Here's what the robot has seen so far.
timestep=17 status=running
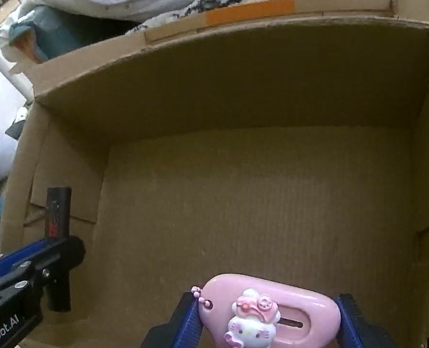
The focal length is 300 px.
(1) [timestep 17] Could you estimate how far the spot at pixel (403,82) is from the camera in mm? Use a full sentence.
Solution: The spot at pixel (403,82) has a depth from the camera of 136 millimeters.
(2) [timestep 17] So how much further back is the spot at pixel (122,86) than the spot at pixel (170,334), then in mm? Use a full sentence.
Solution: Along the depth axis, the spot at pixel (122,86) lies beyond the spot at pixel (170,334) by 106 millimeters.
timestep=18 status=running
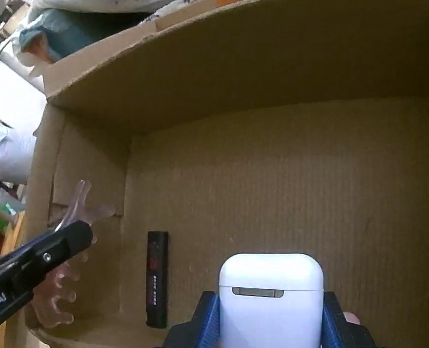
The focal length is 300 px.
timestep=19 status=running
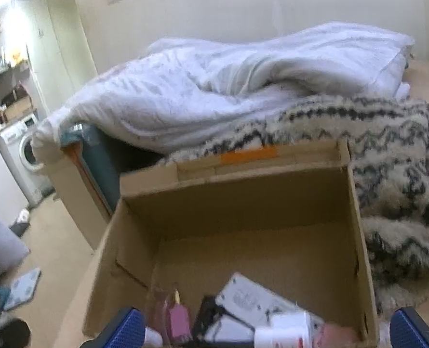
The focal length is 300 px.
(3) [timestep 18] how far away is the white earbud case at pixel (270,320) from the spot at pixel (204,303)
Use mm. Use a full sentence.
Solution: A straight line from the spot at pixel (204,303) to the white earbud case at pixel (270,320) would be 26 millimeters long.
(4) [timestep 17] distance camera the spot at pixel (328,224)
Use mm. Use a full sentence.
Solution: The spot at pixel (328,224) has a depth from the camera of 182 millimeters.
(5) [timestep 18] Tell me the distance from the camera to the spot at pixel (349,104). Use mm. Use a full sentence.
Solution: Judging by eye, the spot at pixel (349,104) is 184 millimeters from the camera.
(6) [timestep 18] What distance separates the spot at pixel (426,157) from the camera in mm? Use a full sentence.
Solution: The photo places the spot at pixel (426,157) at a depth of 148 millimeters.
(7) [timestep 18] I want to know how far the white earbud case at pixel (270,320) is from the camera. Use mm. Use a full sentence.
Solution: Seen from the camera, the white earbud case at pixel (270,320) lies at a depth of 93 millimeters.
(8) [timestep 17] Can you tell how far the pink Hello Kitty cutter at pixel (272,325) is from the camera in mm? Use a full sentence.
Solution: Along the camera's viewing axis, the pink Hello Kitty cutter at pixel (272,325) is 89 millimeters out.
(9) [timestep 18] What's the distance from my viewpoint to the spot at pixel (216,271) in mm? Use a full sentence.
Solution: The depth of the spot at pixel (216,271) is 205 millimeters.
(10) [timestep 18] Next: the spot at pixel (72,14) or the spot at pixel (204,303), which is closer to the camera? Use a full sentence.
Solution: In the depth comparison of the spot at pixel (72,14) and the spot at pixel (204,303), the closer one is the spot at pixel (204,303).
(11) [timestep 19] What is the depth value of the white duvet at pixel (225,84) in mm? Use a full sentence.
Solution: The depth of the white duvet at pixel (225,84) is 880 millimeters.
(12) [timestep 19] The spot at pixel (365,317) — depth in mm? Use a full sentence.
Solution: The photo places the spot at pixel (365,317) at a depth of 213 millimeters.
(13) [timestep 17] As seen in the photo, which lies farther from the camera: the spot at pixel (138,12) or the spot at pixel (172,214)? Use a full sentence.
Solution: Comparing how far the spot at pixel (138,12) and the spot at pixel (172,214) are from the camera, the farther is the spot at pixel (138,12).
